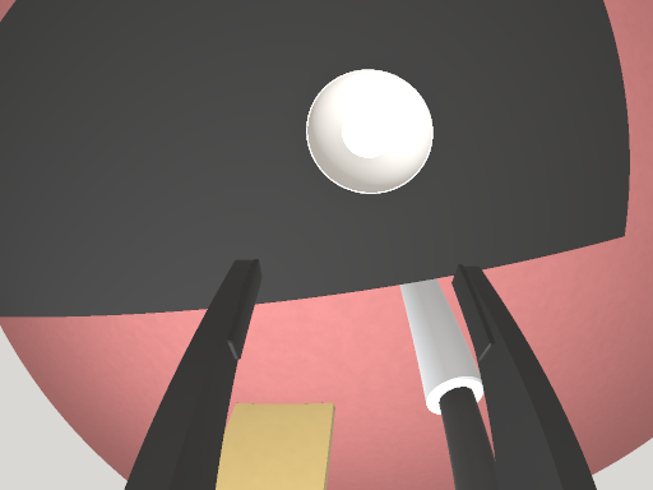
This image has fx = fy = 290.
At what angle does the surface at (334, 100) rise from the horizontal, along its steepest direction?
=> around 51 degrees
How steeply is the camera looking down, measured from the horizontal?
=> around 68 degrees
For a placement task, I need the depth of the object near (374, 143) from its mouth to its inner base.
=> around 38 mm
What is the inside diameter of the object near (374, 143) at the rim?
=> around 103 mm
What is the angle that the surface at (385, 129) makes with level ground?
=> around 0 degrees
